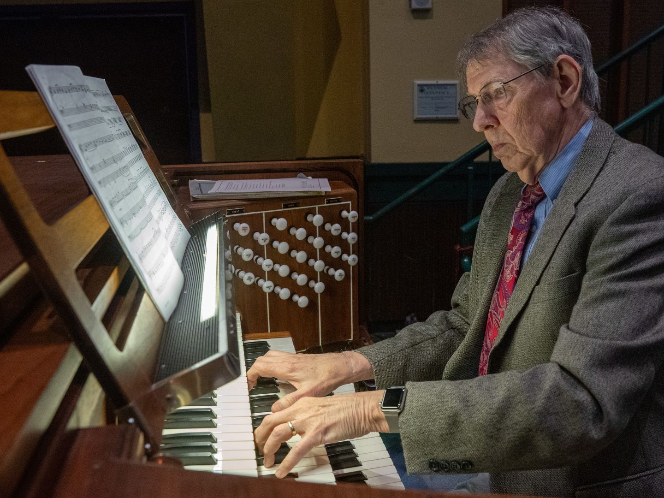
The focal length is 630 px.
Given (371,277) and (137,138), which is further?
(371,277)

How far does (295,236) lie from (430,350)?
82cm

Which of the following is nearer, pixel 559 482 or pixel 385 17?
pixel 559 482

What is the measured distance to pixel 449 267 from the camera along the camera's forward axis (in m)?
4.13

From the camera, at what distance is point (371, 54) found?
383 centimetres

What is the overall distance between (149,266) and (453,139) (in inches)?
131

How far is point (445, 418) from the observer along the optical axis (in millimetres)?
1094

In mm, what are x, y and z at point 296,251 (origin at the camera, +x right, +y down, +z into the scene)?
(-127, 7, 2267)

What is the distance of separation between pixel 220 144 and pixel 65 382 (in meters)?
3.72

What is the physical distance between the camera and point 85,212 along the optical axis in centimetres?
86

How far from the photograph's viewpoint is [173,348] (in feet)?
2.99

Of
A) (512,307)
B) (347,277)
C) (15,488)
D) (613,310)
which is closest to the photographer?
(15,488)

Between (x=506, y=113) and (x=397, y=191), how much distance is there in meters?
2.66

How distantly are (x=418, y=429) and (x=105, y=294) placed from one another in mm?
575

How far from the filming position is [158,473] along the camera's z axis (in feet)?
1.93

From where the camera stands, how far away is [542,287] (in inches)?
49.4

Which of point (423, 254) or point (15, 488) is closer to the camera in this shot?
point (15, 488)

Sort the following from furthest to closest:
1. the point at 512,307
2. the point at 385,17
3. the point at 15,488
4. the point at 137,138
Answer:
1. the point at 385,17
2. the point at 137,138
3. the point at 512,307
4. the point at 15,488

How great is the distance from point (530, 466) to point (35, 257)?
2.86ft

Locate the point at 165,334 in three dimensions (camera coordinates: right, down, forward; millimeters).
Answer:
(-256, 132, 963)

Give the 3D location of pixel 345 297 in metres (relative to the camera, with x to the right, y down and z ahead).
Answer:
(0.05, 0.18, 2.39)

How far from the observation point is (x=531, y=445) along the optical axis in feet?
3.49

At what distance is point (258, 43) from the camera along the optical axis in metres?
4.13
